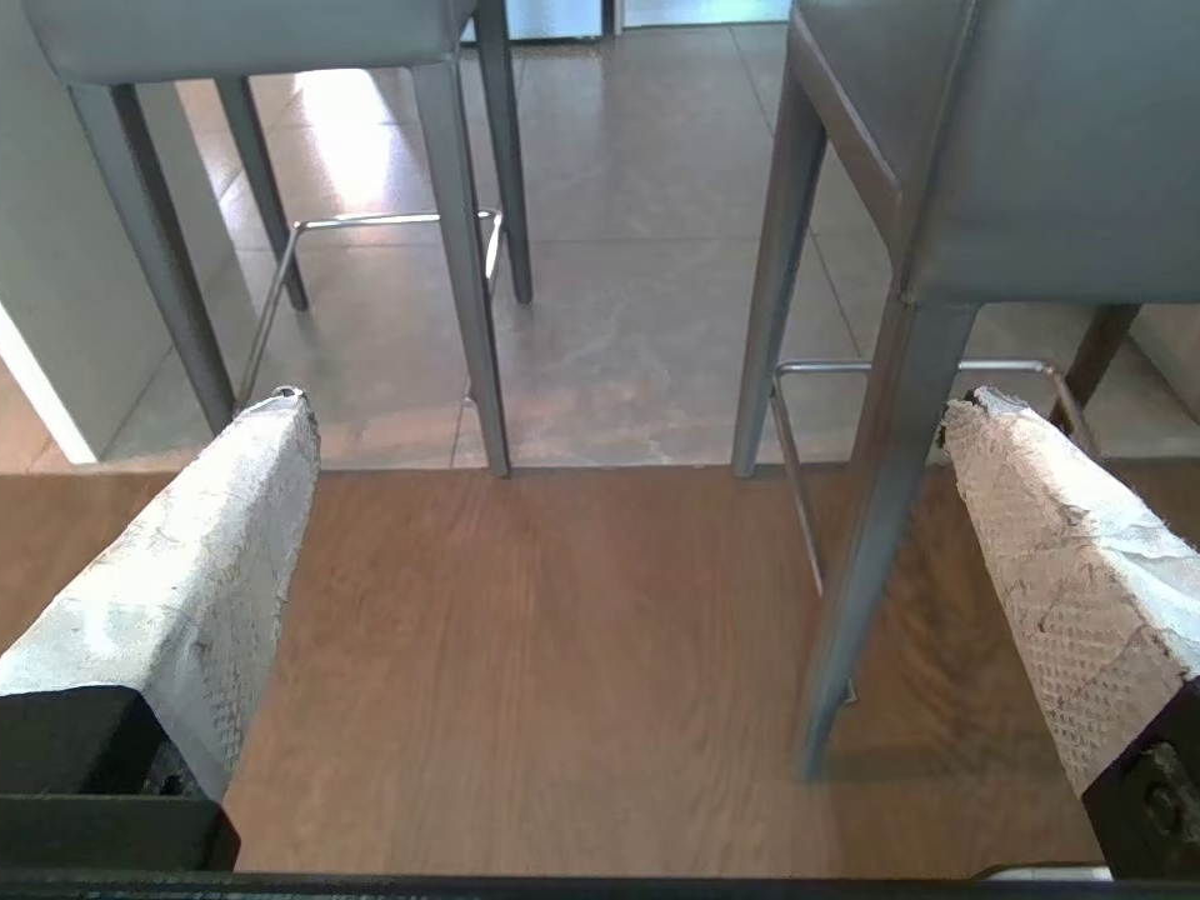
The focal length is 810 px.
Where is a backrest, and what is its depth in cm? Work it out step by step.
Position in the image: (119, 41)
Opposite edges: (40, 41), (458, 41)
Size in the image = 458 - 40 = 418 px
Physical size ~ 36.2 cm
Depth = focal length * physical size / size in the image = 810 * 36.2 / 418 = 70.1 cm
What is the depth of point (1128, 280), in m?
0.401
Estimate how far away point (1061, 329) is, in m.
1.236
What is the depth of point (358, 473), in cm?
108.5
